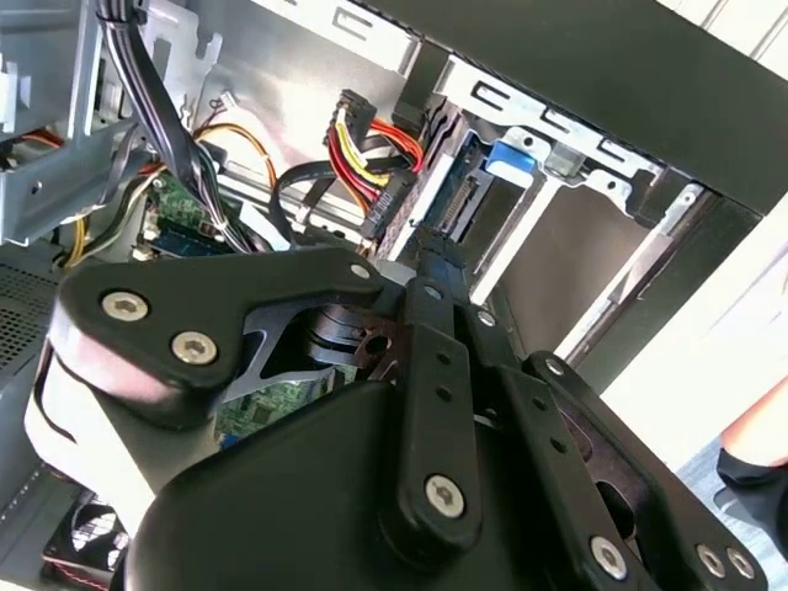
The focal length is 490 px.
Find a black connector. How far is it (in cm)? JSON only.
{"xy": [398, 190], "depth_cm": 15.2}
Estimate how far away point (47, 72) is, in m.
0.25
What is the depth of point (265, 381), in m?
0.11
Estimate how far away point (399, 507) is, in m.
0.06
